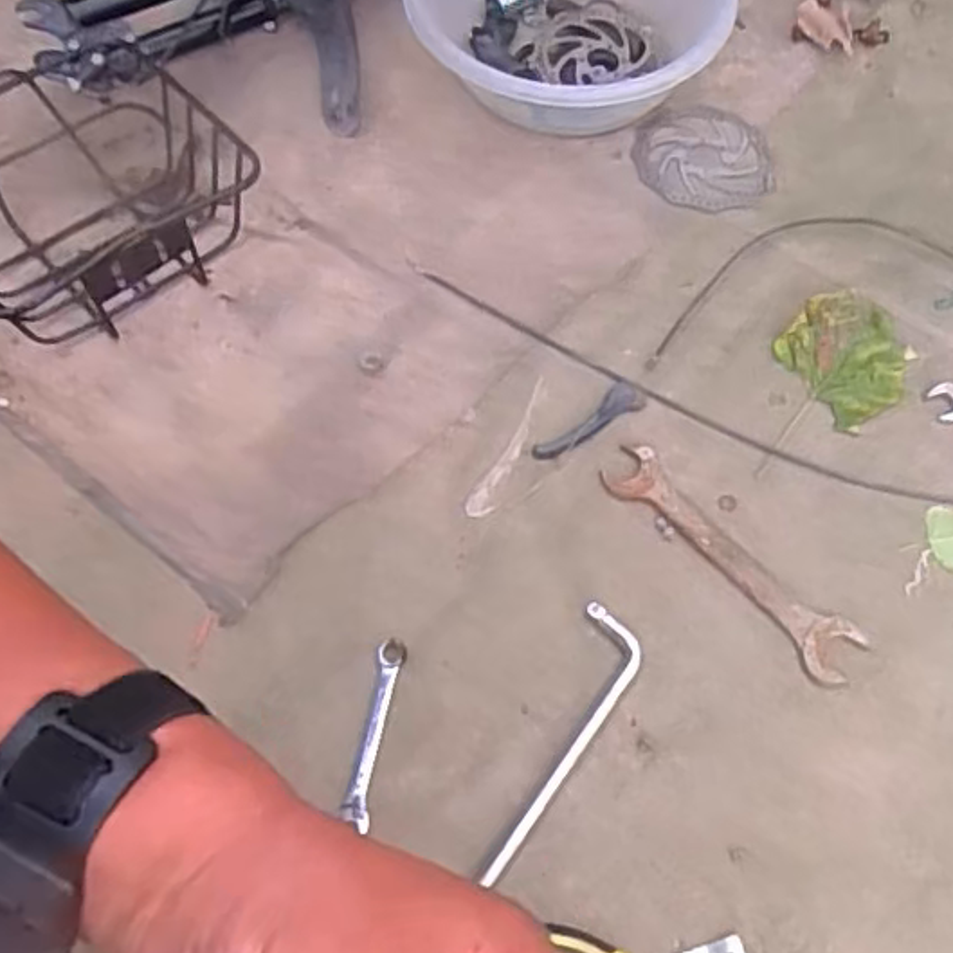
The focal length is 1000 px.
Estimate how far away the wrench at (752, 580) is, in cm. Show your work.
Opposite edges: (618, 461), (847, 675)
True span across the line of sight ≈ 26.9 cm
Apparent span = √((847 − 618)² + (675 − 461)²) = 313 px
Distance from the camera = focal length × true span ÷ apparent span = 1000 × 26.9 ÷ 313 = 85.9 cm
